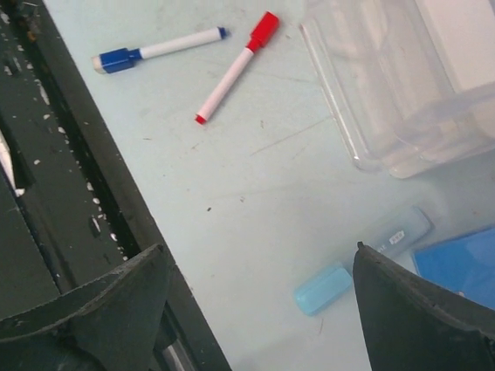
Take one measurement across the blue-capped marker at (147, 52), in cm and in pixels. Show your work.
Physical size ≈ 11.2 cm
Endpoints: (93, 66), (227, 33)
Apparent size = √((227 − 93)² + (66 − 33)²) = 138 px
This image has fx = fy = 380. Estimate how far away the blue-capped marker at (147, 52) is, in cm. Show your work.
Distance from the camera = focal length × physical size / apparent size = 380 × 11.2 / 138 = 30.8 cm
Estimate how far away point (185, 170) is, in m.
0.307
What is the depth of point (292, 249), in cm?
30.0
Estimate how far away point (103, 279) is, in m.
0.103
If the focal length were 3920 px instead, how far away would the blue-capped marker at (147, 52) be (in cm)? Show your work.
Distance from the camera = focal length × physical size / apparent size = 3920 × 11.2 / 138 = 318.1 cm
